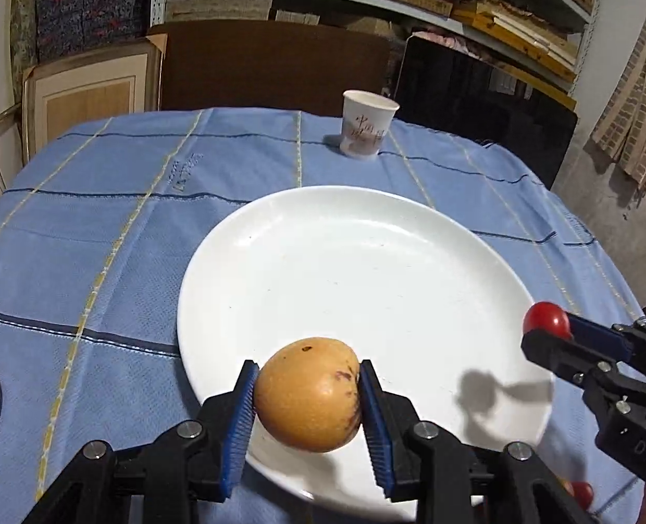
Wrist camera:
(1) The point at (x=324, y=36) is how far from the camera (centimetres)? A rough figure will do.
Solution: 96
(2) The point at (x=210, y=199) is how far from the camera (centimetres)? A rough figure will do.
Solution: 29
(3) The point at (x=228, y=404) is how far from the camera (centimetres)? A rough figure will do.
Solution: 8
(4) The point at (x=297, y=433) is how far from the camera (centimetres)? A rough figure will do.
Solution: 9
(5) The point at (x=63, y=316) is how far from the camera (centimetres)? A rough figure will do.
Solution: 17
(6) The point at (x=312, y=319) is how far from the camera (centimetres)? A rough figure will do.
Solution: 21
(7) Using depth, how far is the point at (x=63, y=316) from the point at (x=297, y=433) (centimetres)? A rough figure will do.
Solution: 20
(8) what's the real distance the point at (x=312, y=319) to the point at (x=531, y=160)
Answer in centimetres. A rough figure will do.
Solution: 159
